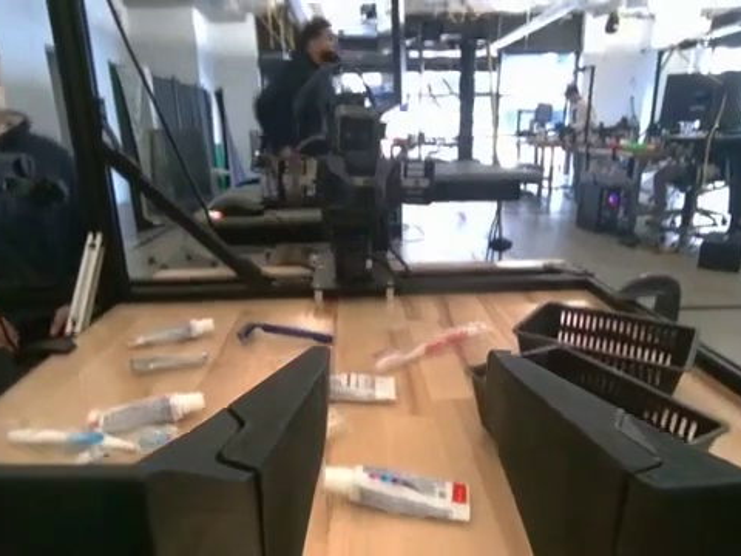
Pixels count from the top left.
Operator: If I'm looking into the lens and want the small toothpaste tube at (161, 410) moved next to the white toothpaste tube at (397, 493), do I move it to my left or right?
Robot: left
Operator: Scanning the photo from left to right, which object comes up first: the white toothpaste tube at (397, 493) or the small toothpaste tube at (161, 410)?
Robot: the small toothpaste tube
